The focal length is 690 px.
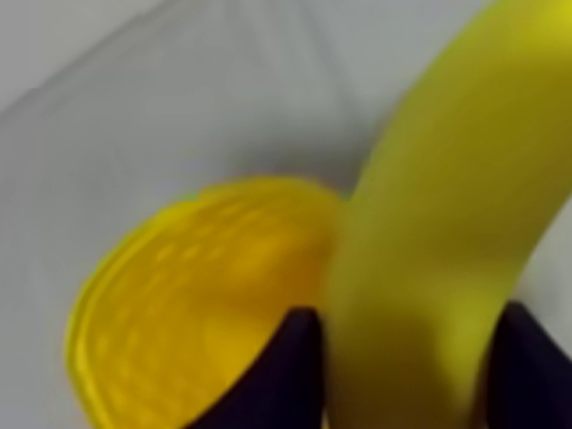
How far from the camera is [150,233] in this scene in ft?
1.10

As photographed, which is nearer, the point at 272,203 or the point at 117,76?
the point at 272,203

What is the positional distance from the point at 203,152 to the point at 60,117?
14.1 centimetres

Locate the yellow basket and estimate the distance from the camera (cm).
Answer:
(182, 304), 41.8 cm

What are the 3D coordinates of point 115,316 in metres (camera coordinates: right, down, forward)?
(-0.097, 0.057, 0.374)

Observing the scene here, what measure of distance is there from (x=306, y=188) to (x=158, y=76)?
0.23m

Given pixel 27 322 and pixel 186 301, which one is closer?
pixel 186 301

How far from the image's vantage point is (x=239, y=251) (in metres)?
0.38

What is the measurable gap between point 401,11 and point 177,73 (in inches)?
6.54

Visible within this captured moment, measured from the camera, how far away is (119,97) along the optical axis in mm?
496

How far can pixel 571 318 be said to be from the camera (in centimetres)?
34.9

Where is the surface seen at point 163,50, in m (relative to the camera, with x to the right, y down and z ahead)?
(-0.091, -0.118, 0.483)

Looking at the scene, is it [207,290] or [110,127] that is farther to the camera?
[110,127]

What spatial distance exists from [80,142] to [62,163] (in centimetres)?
2.3

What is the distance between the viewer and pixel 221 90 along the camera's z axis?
1.506ft

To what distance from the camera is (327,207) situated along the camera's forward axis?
0.29 metres

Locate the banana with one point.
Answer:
(509, 145)

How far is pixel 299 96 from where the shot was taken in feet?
1.42

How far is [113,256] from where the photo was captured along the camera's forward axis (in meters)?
0.34
